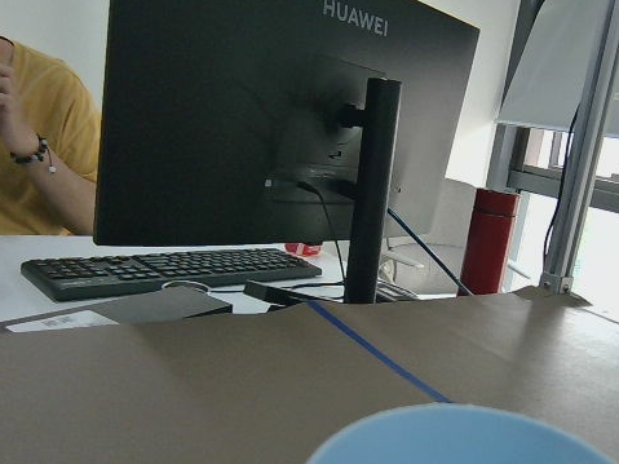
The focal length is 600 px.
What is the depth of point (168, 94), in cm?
53.8
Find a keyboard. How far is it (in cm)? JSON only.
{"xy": [110, 275], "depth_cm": 82.1}
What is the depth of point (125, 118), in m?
0.520
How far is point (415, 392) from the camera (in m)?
0.457
